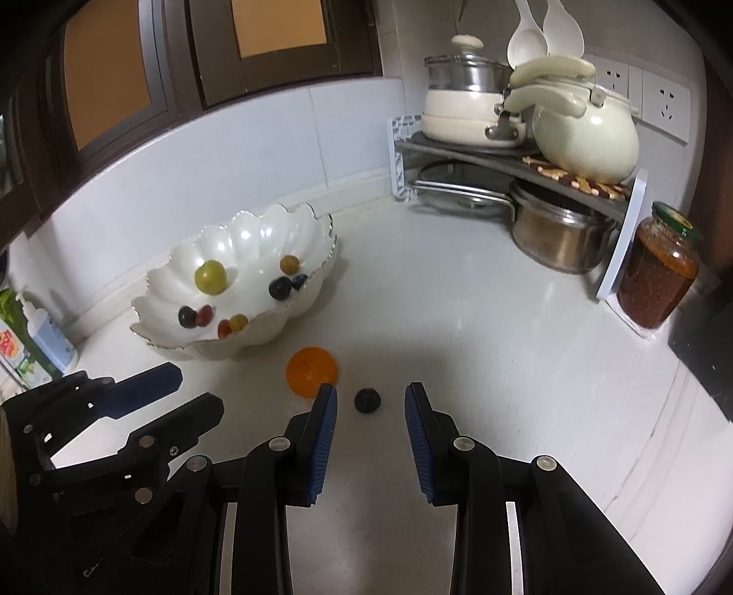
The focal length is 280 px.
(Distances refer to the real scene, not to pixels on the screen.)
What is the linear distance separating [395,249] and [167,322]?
0.33 meters

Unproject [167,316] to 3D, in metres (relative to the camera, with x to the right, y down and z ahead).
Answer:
(-0.272, 0.003, 0.309)

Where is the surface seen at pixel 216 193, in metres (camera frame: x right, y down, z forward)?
(-0.256, -0.203, 0.390)

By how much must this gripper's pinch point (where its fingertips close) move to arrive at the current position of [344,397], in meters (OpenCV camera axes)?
(-0.024, 0.035, 0.111)

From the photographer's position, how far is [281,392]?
24.8 cm

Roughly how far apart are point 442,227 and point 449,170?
195mm

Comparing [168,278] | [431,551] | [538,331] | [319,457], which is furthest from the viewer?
[168,278]

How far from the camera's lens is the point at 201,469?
0.06 metres

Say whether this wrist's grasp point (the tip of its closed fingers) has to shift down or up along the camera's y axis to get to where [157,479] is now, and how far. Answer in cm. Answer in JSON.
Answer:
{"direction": "down", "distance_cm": 2.4}

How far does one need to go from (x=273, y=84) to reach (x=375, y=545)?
64.1cm

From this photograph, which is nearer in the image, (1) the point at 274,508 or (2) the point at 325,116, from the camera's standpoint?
(1) the point at 274,508

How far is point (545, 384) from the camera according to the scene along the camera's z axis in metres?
0.22

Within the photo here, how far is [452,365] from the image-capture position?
0.25 meters

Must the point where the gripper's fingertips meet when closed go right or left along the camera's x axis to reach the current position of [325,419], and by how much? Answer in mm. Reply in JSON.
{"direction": "left", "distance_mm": 17}

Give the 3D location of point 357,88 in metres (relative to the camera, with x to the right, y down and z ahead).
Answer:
(-0.024, -0.402, 0.383)

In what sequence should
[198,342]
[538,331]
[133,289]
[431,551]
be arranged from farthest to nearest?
1. [133,289]
2. [538,331]
3. [198,342]
4. [431,551]

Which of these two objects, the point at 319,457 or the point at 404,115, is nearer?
the point at 319,457

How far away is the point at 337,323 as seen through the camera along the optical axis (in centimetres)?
30.4

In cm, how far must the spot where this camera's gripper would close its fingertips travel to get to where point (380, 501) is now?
10.8

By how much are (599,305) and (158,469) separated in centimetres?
43.0

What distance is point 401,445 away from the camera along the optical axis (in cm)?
20.3

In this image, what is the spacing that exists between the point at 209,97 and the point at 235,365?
453 millimetres

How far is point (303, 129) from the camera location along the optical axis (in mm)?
395

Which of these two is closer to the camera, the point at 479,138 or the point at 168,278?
the point at 479,138

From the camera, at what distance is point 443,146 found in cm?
34.7

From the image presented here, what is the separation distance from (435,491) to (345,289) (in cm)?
29.2

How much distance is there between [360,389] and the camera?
0.800 feet
